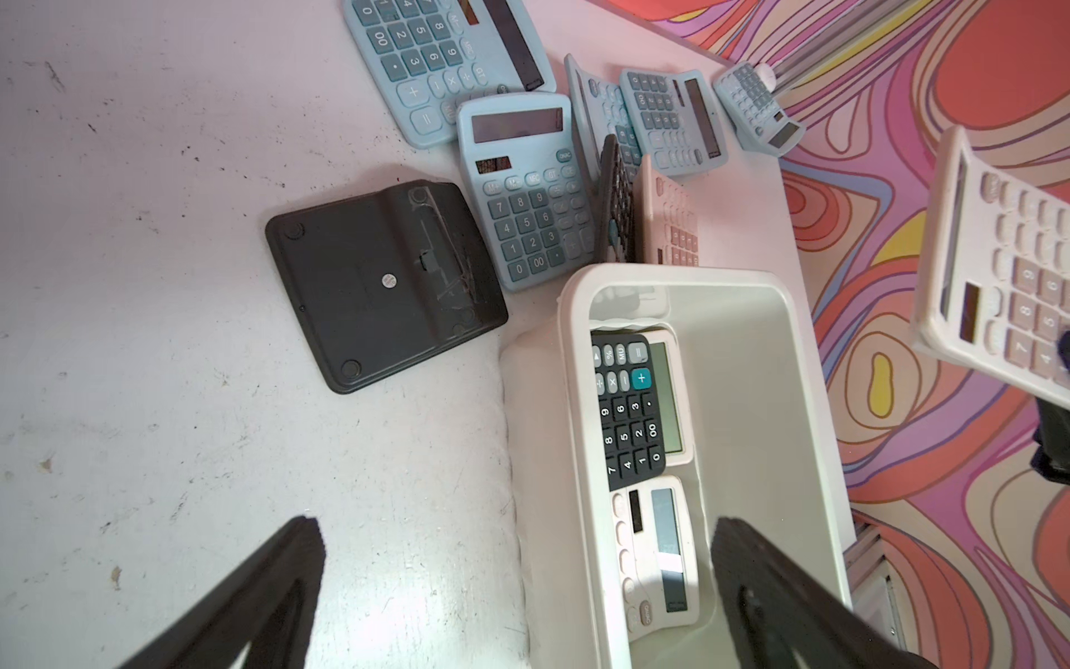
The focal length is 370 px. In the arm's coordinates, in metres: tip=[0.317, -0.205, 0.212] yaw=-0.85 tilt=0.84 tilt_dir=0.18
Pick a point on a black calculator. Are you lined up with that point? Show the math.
Black calculator: pixel (382, 283)
Where the gripper would land if it went straight down: (397, 463)
Offset right in the image ≈ -0.023 m
Offset up in the image ≈ 0.115 m
Image right, in the arm's axes = (cos(yaw), sin(yaw)) = (cos(-0.85), sin(-0.85)) = (0.660, -0.751)
Image up, in the arm's axes = (-sin(yaw), cos(yaw)) = (0.751, 0.660)
Move = offset right × image right + offset up × image up = -0.023 × (0.660, -0.751) + 0.115 × (0.751, 0.660) = (0.071, 0.093) m
Target = tip + move = (0.317, -0.205) + (0.071, 0.093) = (0.388, -0.112) m
Length of the move = √(0.071² + 0.093²) = 0.117 m
Lined up (within 0.02 m)? 0.117 ≥ 0.02, so no
